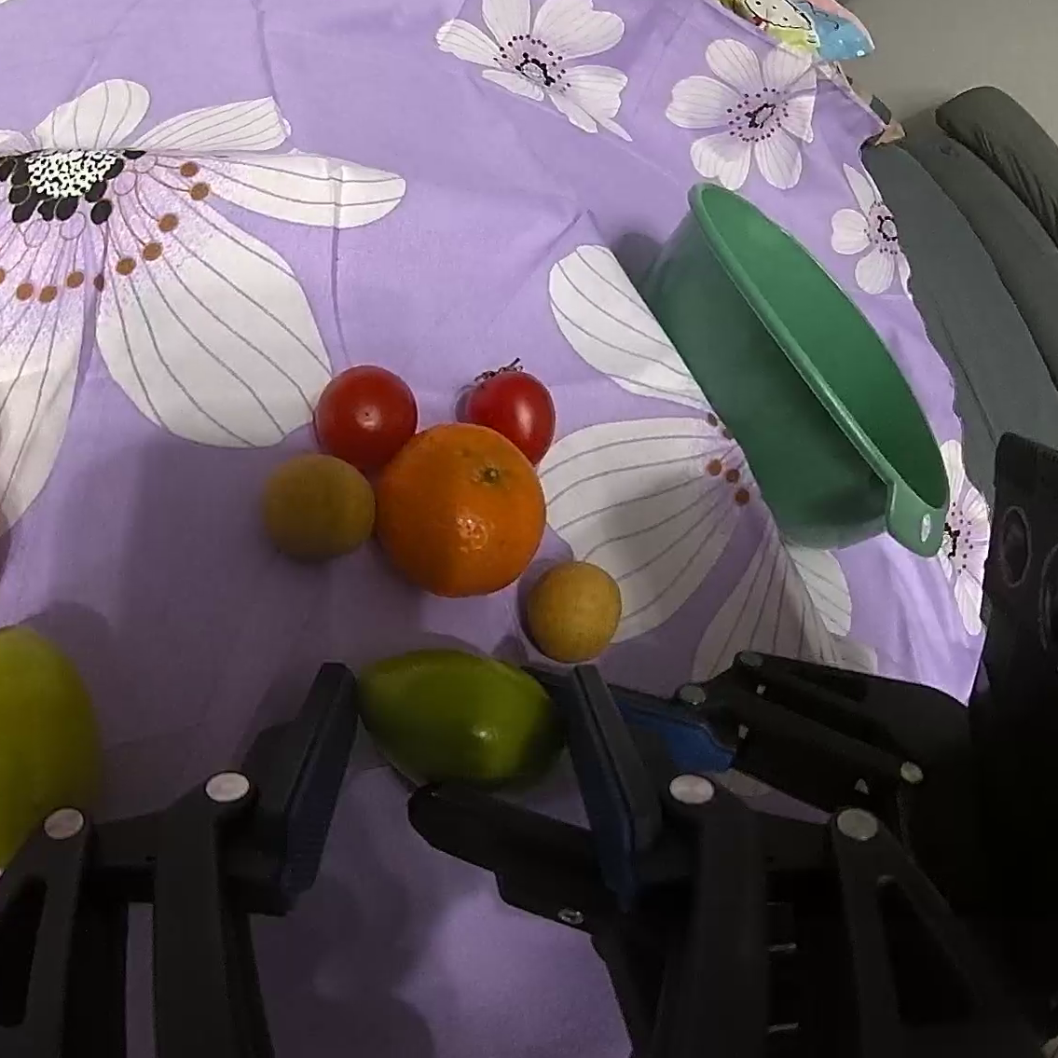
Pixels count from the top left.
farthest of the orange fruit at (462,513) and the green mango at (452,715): orange fruit
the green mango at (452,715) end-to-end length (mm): 40
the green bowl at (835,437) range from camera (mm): 172
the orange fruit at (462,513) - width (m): 0.039
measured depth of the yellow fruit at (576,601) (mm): 145
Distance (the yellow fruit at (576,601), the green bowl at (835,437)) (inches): 4.7
